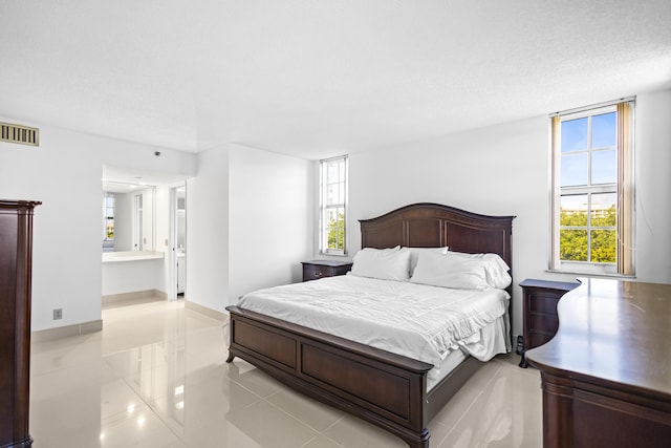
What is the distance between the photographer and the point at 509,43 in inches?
84.5

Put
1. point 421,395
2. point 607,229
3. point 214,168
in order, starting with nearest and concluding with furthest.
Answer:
point 421,395
point 607,229
point 214,168

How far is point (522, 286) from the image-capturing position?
3158 mm

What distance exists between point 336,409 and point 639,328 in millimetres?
1905

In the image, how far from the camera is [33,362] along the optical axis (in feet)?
10.5

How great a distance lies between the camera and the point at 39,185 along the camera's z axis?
149 inches

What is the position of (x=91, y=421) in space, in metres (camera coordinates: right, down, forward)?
(-1.69, 1.37, 2.23)

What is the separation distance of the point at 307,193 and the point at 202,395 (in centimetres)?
371

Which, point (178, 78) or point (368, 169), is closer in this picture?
point (178, 78)

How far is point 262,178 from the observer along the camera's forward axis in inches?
197

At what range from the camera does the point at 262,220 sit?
4996 millimetres

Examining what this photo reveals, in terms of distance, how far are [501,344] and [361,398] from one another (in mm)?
1783

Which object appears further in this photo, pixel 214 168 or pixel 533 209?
pixel 214 168

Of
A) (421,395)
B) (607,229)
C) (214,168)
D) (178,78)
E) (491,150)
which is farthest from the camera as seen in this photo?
(214,168)

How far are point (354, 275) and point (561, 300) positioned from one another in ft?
8.61

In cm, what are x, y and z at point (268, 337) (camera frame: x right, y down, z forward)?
(-59, 100, 283)

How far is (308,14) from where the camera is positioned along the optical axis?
73.2 inches

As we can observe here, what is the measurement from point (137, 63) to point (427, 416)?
124 inches

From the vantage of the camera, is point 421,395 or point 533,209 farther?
point 533,209

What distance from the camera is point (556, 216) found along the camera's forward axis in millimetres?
3504

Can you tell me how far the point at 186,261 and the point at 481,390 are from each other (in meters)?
4.64

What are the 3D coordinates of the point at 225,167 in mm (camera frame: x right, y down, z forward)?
(-1571, -812, 4625)

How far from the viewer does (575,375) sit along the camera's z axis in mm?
868
